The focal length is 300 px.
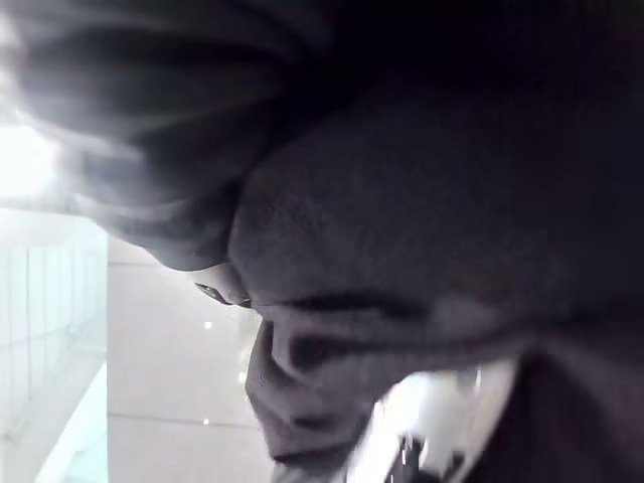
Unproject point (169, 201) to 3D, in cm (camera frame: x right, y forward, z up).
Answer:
(-3.3, 7.0, 1.2)

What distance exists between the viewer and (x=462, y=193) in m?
0.065

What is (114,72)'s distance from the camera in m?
0.058

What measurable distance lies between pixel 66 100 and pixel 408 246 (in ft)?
0.250

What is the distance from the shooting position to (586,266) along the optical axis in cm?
6.7

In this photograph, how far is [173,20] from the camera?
0.049 meters

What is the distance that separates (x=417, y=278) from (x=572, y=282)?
36 millimetres

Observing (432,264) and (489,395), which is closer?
(432,264)

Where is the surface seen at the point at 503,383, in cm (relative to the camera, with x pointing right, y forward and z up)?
(5.8, 9.2, -4.0)

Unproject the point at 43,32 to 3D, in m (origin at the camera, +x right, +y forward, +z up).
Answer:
(-0.049, 0.054, 0.040)

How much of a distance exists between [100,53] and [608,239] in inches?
4.45

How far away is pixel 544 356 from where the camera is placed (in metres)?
0.079

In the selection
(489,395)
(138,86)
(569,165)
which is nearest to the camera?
(138,86)

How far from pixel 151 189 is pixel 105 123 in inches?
0.63

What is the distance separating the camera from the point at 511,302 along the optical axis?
0.223ft

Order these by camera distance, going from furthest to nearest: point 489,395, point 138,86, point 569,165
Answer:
1. point 489,395
2. point 569,165
3. point 138,86

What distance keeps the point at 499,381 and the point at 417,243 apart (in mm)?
60

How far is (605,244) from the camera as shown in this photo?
2.66 inches

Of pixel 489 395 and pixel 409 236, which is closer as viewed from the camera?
pixel 409 236

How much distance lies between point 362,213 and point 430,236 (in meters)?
0.015

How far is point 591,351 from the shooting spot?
2.87 inches

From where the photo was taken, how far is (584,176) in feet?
0.222

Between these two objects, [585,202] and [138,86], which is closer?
[138,86]
